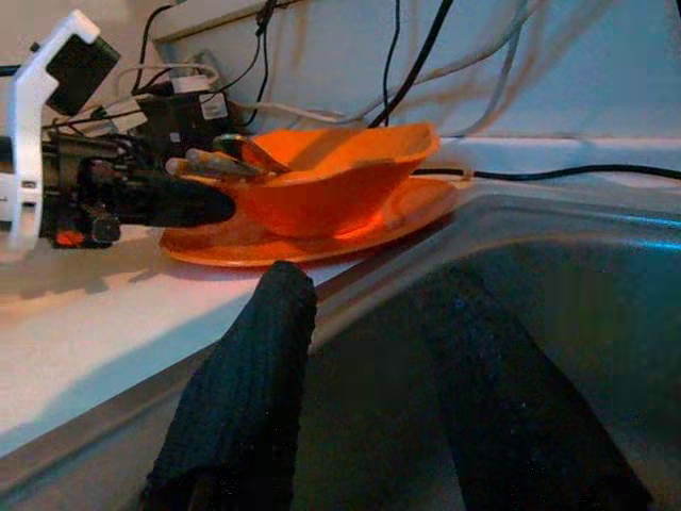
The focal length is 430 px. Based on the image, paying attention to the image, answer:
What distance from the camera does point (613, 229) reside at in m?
0.269

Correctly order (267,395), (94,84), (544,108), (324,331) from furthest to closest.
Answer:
(544,108)
(94,84)
(324,331)
(267,395)

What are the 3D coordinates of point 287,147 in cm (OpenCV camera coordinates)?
(-4.8, -9.3, 39.1)

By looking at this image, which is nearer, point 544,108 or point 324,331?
point 324,331

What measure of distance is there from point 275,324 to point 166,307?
0.177 meters

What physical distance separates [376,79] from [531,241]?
254 millimetres

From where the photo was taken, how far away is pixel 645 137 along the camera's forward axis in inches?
12.67

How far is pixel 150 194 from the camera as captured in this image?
25.3 cm

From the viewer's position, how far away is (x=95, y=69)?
25.0 centimetres

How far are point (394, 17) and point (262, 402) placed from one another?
42.2 cm

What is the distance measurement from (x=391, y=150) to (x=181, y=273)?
0.184 m

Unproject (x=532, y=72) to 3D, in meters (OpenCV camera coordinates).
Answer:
(0.158, -0.146, 0.352)

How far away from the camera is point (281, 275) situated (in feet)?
0.308

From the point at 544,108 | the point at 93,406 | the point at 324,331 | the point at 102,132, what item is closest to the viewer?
the point at 93,406

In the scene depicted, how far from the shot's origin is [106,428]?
0.143 m

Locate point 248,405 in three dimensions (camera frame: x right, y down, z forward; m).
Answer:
(-0.013, 0.023, 0.062)

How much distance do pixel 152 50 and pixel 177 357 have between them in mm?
709

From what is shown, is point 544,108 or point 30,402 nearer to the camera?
point 30,402

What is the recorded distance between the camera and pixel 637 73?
12.11 inches

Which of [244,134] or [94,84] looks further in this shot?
[244,134]

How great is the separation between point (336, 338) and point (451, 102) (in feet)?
0.944

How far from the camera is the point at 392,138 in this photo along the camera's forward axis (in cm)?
34.8

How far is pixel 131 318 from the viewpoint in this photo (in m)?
0.224
